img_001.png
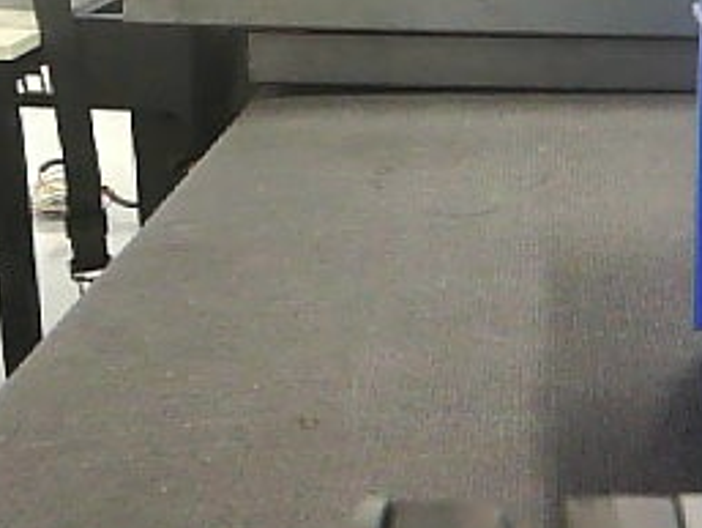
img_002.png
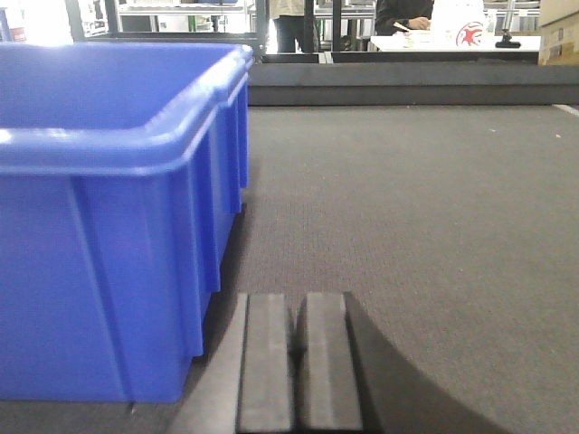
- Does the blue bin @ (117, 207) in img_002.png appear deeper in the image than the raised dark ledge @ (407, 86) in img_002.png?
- no
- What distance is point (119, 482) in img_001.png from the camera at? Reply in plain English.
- In camera coordinates, point (119, 482) in img_001.png has a depth of 483 mm.
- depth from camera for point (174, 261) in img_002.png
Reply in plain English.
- Point (174, 261) in img_002.png appears at a camera distance of 234 mm.
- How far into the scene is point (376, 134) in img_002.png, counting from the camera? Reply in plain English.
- The distance from the camera to point (376, 134) in img_002.png is 750 mm.
